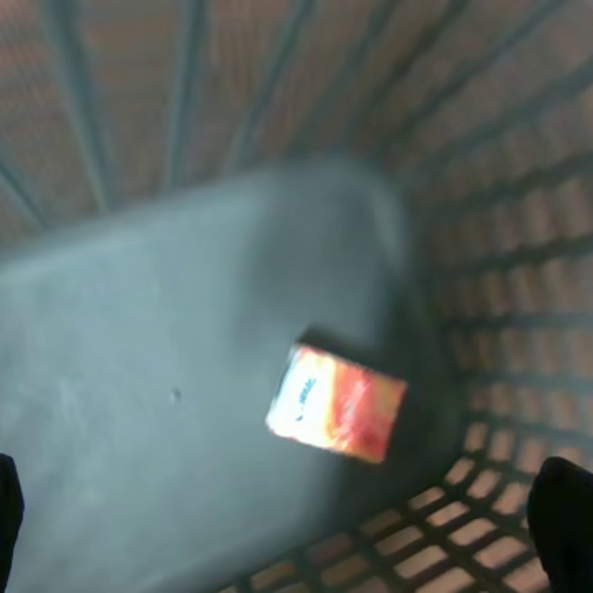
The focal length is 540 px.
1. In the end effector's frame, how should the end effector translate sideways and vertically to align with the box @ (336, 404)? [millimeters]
Go 39 millimeters right and 126 millimeters down.
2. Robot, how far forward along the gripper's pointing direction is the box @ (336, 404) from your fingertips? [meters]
0.188 meters more.
